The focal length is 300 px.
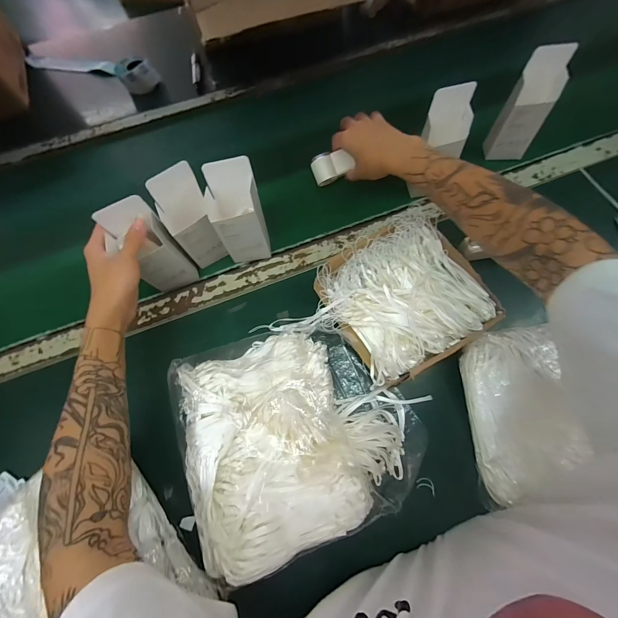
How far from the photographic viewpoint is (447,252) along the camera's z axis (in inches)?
16.89

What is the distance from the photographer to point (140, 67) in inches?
24.19

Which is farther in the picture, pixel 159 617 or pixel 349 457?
pixel 349 457

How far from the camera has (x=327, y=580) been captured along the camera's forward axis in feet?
1.229

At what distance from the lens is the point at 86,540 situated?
0.254 meters

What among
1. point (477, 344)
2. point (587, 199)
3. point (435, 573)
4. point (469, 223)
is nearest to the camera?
point (435, 573)

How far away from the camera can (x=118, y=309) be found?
1.181 feet

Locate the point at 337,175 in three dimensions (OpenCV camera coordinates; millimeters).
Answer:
(48, -229, 512)

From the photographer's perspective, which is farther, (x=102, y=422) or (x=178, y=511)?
(x=178, y=511)

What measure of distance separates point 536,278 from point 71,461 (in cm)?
48.8

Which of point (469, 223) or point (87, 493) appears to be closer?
point (87, 493)

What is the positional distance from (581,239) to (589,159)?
0.414m

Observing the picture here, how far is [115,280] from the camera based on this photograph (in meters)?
0.361

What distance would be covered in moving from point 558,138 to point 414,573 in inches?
51.78

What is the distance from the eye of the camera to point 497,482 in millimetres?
343

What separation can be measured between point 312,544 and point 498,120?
67.1 cm

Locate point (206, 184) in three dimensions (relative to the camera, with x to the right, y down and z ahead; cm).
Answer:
(-13.5, -16.4, 39.2)

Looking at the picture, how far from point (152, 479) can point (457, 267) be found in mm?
495

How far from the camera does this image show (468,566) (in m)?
0.252

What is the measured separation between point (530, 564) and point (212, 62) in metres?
0.977

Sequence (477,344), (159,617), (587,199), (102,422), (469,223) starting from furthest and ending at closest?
1. (587,199)
2. (477,344)
3. (469,223)
4. (102,422)
5. (159,617)

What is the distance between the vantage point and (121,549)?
0.865 feet

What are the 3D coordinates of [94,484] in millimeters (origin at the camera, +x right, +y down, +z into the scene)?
(-200, 163, 277)
